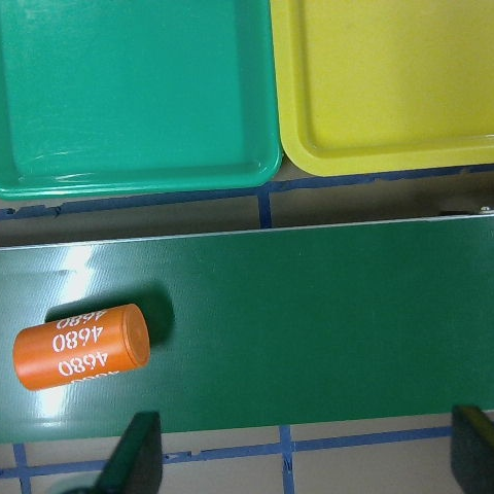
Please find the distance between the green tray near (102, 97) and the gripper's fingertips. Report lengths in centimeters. Roughly 34.3 cm.
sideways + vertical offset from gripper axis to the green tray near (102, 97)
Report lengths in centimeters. Left by 15.3 cm and up by 16.2 cm.
